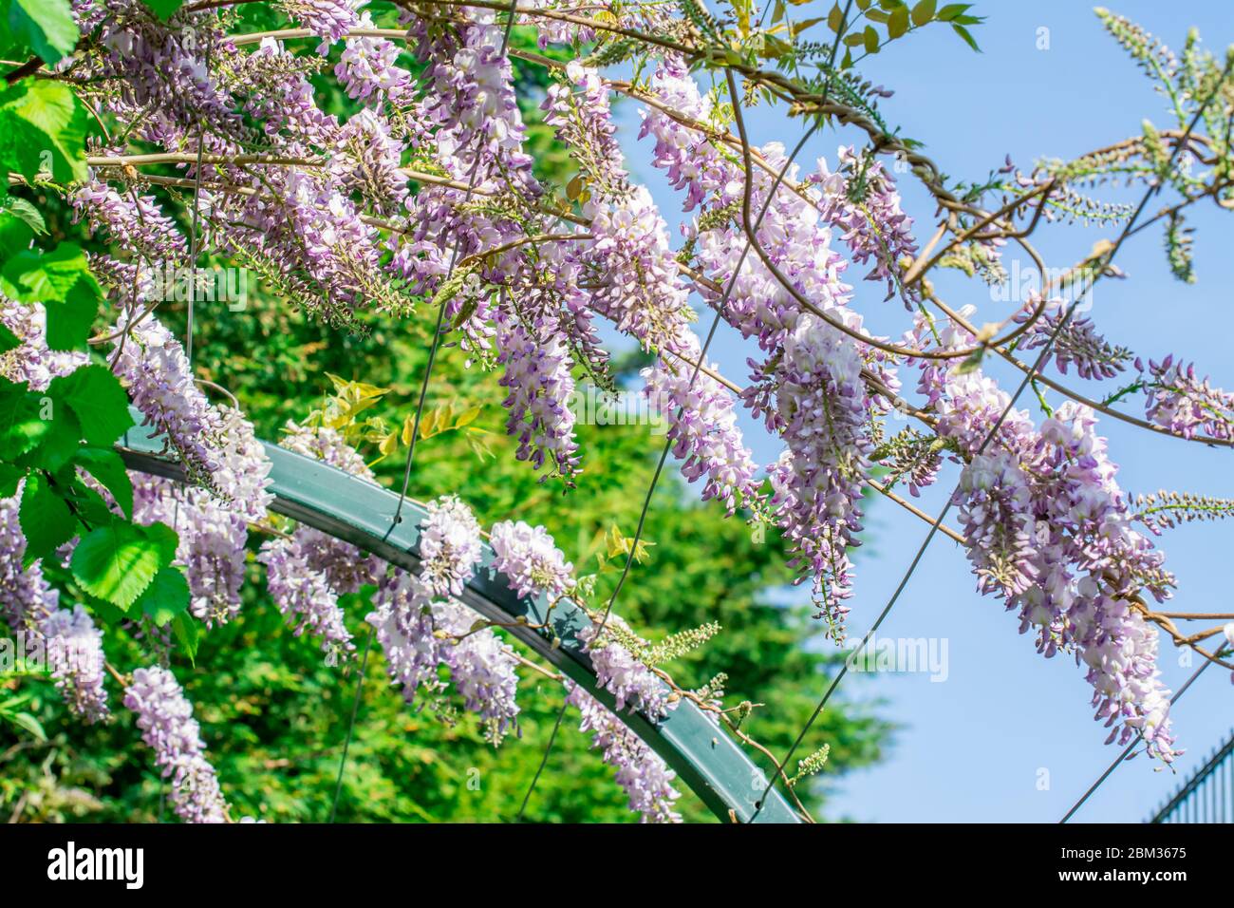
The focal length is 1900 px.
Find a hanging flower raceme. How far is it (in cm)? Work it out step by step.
Pixel: (822, 456)
Edge pixels: (814, 317), (834, 627)
Size in the image = sqrt((834 - 814)^2 + (627 - 317)^2) = 311 px
True size ≈ 22.1 cm
Distance = focal length * true size / size in the image = 1900 * 22.1 / 311 = 135.0 cm
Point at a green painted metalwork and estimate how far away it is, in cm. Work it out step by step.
Pixel: (501, 604)
Edge pixels: (136, 416), (797, 817)
Size in the image = sqrt((797 - 136)^2 + (817 - 416)^2) = 773 px
True size ≈ 70.0 cm
Distance = focal length * true size / size in the image = 1900 * 70.0 / 773 = 172.1 cm
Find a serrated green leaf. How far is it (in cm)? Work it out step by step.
Pixel: (44, 519)
Edge pixels: (37, 473), (48, 554)
Size in the image = sqrt((48 - 37)^2 + (554 - 473)^2) = 82 px
True size ≈ 5.8 cm
Distance = focal length * true size / size in the image = 1900 * 5.8 / 82 = 134.4 cm
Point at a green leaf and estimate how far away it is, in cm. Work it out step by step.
Pixel: (118, 562)
Edge pixels: (73, 570), (163, 556)
Size in the image = sqrt((163 - 73)^2 + (570 - 556)^2) = 91 px
True size ≈ 6.4 cm
Distance = focal length * true size / size in the image = 1900 * 6.4 / 91 = 133.6 cm
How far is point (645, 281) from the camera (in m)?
1.42
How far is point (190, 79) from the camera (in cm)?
140.3
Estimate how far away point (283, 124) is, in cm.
155.1
